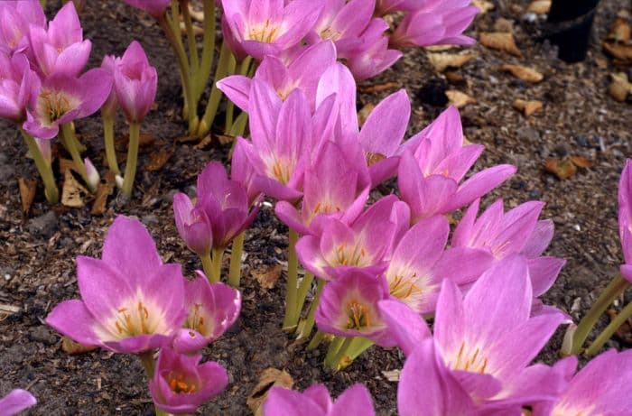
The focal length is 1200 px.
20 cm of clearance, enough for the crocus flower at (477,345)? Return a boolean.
True

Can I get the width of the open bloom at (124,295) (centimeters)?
Just about 7.4 cm.

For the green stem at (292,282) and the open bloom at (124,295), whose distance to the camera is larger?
The farther one is the green stem.

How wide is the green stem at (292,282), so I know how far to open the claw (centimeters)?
I'd say 0.6 cm.

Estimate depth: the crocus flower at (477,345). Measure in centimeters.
68.6 cm or so.

